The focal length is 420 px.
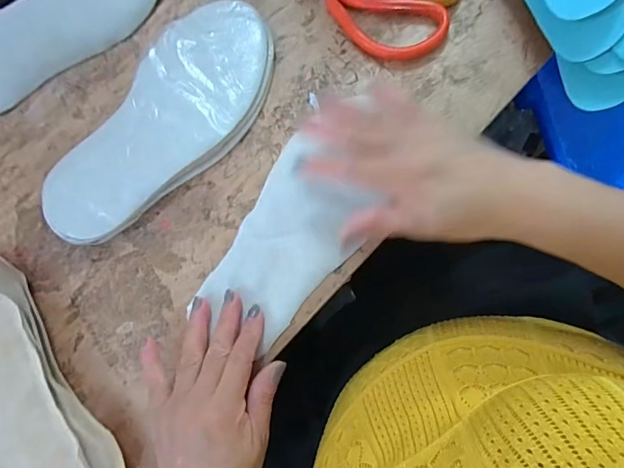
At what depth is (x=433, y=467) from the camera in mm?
217

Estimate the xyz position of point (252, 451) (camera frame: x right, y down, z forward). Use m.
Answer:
(-0.042, 0.159, 0.296)

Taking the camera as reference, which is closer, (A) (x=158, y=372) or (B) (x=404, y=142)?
(B) (x=404, y=142)

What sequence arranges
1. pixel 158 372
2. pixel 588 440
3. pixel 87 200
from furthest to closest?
1. pixel 87 200
2. pixel 158 372
3. pixel 588 440

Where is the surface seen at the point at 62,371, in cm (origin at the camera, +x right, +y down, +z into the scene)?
(-20.7, 11.7, 35.7)

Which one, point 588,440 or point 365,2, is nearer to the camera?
point 588,440

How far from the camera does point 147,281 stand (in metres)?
0.362

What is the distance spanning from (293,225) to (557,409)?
8.79 inches

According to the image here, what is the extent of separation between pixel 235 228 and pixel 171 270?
6.6 cm

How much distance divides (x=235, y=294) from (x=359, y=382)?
128mm

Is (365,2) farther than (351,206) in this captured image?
Yes

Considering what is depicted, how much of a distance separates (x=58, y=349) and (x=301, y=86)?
0.305 m

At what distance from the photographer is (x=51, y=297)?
37.4 centimetres

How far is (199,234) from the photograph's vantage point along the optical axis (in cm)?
36.2

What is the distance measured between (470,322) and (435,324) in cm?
2.9

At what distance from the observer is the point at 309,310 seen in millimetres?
336

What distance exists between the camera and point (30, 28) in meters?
0.411

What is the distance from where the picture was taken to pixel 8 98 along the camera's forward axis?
409mm

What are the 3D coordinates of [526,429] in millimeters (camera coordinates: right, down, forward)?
(100, 91, 181)

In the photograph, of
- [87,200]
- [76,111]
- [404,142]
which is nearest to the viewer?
[404,142]

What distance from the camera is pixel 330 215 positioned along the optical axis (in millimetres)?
333

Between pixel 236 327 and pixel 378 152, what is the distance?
6.83 inches

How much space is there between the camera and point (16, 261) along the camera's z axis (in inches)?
15.04
